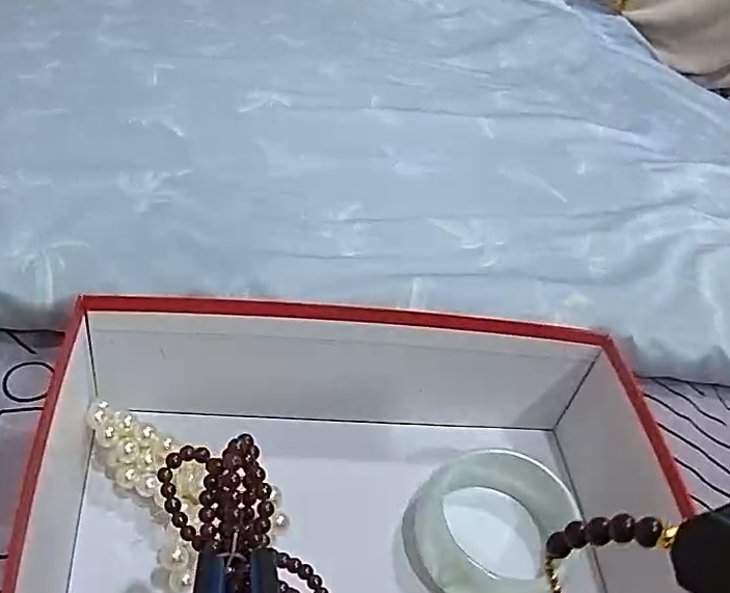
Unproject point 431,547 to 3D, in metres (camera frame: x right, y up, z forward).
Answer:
(0.028, -0.095, 0.232)

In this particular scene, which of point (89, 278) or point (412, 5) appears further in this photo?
point (412, 5)

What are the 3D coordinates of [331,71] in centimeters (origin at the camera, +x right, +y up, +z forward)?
(-2.2, 19.9, 54.1)

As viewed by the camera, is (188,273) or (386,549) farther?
(188,273)

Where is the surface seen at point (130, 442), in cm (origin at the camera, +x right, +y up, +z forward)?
(-8.9, -5.5, 22.8)

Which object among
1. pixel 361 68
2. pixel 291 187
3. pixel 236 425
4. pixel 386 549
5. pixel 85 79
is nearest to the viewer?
pixel 386 549

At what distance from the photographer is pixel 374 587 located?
0.743 ft

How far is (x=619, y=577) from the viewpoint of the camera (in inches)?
9.43

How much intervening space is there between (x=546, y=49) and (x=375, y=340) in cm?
68.1

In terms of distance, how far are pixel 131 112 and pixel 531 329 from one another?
303mm

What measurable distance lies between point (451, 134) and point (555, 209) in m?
0.10

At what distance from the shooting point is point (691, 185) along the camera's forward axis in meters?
0.56

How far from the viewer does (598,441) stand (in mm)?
276

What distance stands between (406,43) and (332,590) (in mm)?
601

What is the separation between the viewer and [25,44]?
49.6cm

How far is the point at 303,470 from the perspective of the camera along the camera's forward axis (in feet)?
0.86

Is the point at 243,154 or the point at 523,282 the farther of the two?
the point at 243,154

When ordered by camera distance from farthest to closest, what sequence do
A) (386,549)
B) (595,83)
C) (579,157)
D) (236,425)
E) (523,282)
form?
(595,83), (579,157), (523,282), (236,425), (386,549)

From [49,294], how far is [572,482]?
0.860 ft

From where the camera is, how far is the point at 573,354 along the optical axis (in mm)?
282

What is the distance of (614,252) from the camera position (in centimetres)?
40.0

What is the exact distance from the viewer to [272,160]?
39.0cm

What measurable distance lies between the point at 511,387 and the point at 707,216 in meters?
0.35
